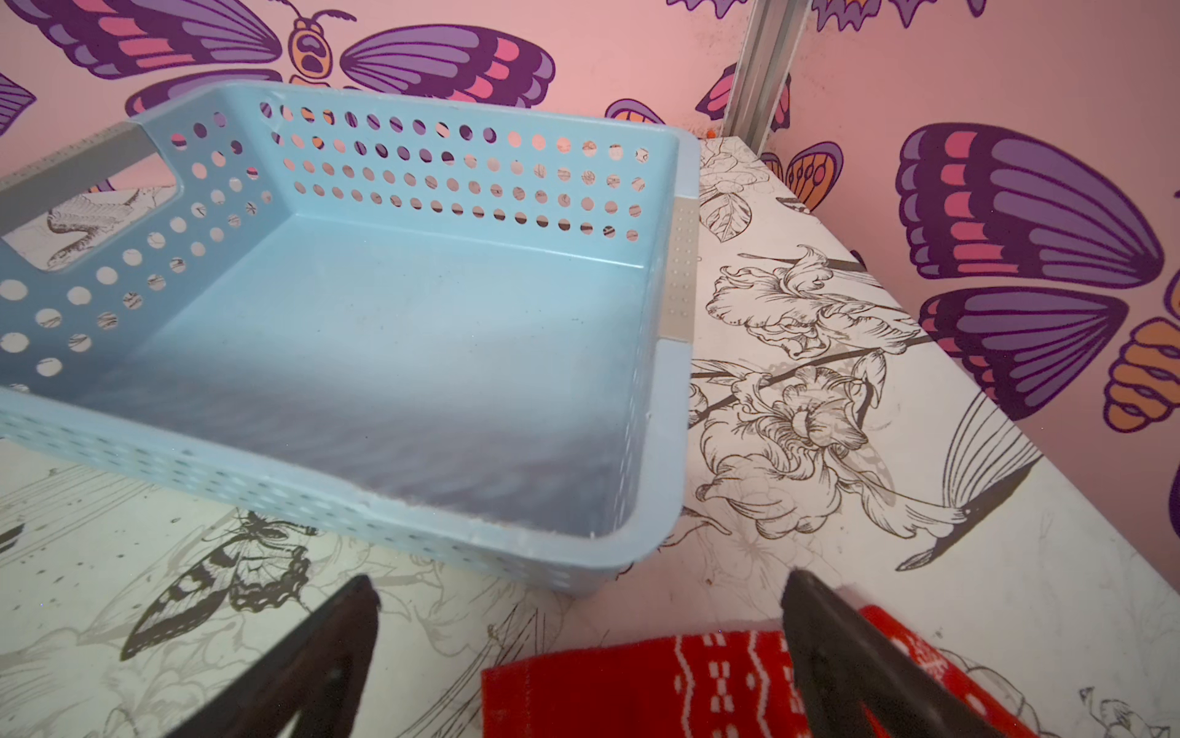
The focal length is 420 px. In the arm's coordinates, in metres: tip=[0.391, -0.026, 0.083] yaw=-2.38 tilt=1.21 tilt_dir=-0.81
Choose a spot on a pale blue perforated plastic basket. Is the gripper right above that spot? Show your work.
Pale blue perforated plastic basket: at (448, 166)
Going straight down, the gripper lands at: (579, 658)
Offset right in the picture ≈ -0.088 m
Offset up in the picture ≈ 0.238 m
Picture right, in the arm's axes = (cos(yaw), sin(yaw)) = (cos(-2.38), sin(-2.38)) = (-0.724, -0.690)
Picture up, in the arm's axes = (-sin(yaw), cos(yaw)) = (0.690, -0.724)
Move = offset right · picture right + offset up · picture up = -0.088 · (-0.724, -0.690) + 0.238 · (0.690, -0.724) = (0.228, -0.112) m
New position = tip + move = (0.391, -0.026) + (0.228, -0.112) = (0.619, -0.138) m
Distance to move = √(0.228² + (-0.112)²) = 0.254 m
Lined up (within 0.02 m)? 0.254 ≥ 0.02, so no
